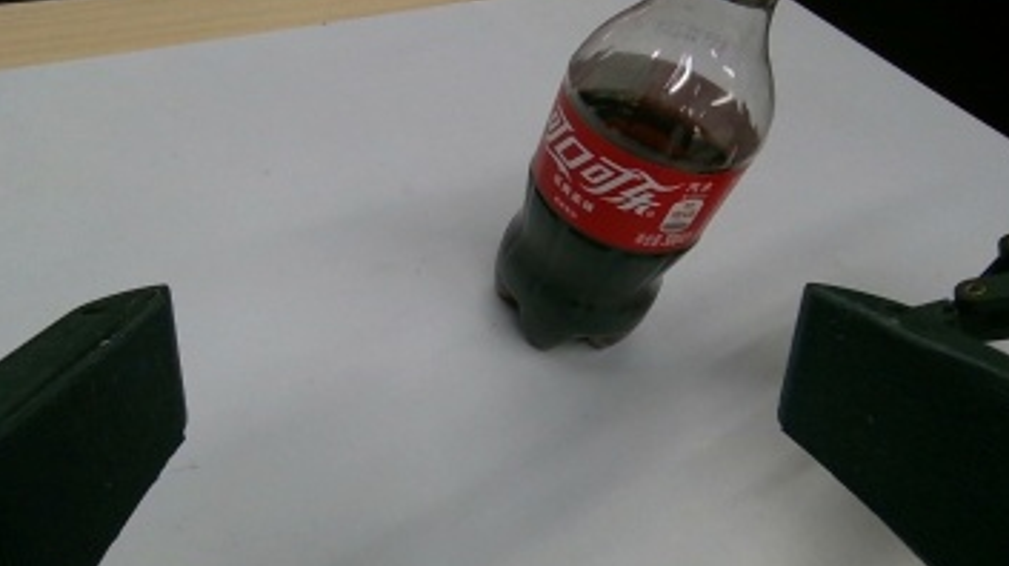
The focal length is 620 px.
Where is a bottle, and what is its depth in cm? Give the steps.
Pixel: (661, 115)
Endpoints: (555, 106), (739, 178)
Size in pixels = sqrt((739 - 555)**2 + (178 - 106)**2) = 198 px
Real size ~ 5.7 cm
Distance from the camera = focal length * real size / size in pixels = 620 * 5.7 / 198 = 17.8 cm
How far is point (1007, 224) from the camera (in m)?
0.36
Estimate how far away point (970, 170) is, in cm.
39.1
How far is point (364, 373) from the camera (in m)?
0.23
